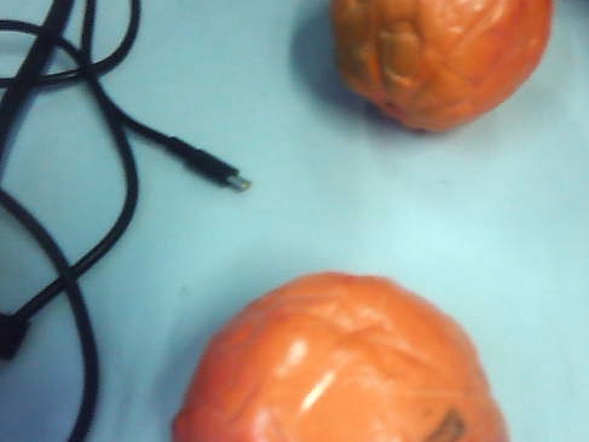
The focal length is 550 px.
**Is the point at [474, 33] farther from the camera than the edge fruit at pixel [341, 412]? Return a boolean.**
true

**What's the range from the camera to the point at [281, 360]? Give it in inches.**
4.2

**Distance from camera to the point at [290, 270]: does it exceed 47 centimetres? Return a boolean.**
false

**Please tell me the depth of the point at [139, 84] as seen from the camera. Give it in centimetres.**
23.5

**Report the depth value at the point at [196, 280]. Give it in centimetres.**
19.4

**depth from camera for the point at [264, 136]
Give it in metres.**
0.220

